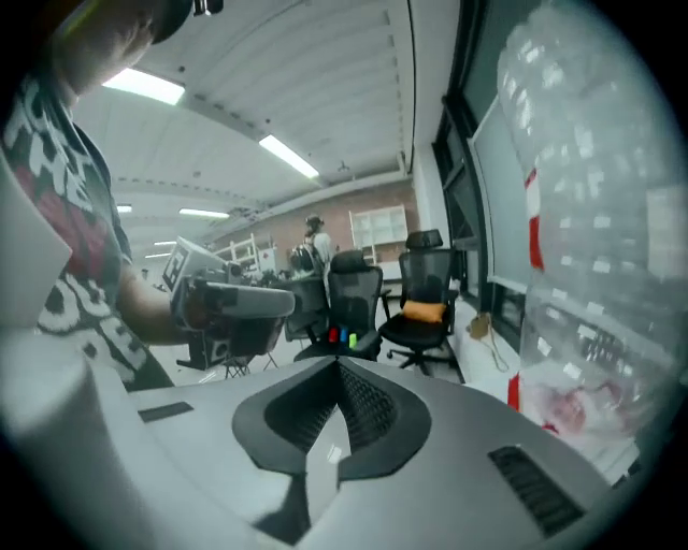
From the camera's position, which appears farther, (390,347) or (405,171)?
(405,171)

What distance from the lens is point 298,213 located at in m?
3.69

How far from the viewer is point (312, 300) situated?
1.36m

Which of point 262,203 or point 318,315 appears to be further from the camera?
point 262,203

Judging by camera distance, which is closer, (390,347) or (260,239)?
(390,347)

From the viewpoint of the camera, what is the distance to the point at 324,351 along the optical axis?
3.695ft

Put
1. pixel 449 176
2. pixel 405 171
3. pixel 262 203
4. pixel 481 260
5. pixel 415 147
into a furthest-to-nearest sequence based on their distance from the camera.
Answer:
pixel 262 203 → pixel 405 171 → pixel 415 147 → pixel 449 176 → pixel 481 260

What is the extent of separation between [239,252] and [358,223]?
10.461ft

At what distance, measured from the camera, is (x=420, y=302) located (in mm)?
1355

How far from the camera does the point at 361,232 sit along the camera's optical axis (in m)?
3.28

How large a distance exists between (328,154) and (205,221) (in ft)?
11.64

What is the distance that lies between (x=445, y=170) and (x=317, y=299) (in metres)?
2.37

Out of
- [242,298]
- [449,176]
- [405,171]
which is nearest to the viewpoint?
[242,298]

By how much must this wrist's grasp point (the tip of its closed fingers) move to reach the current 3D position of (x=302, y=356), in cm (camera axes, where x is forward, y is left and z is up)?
(98.6, 27.7, -53.5)

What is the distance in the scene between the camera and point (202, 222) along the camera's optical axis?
337.1cm

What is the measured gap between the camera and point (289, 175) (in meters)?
2.72

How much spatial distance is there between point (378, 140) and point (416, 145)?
0.59 meters

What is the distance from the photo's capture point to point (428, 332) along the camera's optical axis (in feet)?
3.44

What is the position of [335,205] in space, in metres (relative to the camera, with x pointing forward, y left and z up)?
(3.385, 0.124, 1.536)

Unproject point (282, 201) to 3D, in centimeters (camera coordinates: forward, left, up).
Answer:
(373.9, 149.5, 187.3)

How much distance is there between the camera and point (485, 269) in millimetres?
1144

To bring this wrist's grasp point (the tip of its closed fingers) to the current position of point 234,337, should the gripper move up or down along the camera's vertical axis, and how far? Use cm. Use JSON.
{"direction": "down", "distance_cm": 2.3}

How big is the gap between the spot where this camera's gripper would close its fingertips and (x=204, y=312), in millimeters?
148

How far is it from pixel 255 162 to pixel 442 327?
3.20 m

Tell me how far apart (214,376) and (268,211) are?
3616 mm

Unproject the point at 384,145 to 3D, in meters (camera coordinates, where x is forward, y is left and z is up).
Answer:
(2.197, -0.703, 2.143)

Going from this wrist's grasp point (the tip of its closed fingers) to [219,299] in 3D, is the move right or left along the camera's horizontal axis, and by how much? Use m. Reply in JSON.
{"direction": "left", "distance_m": 0.119}
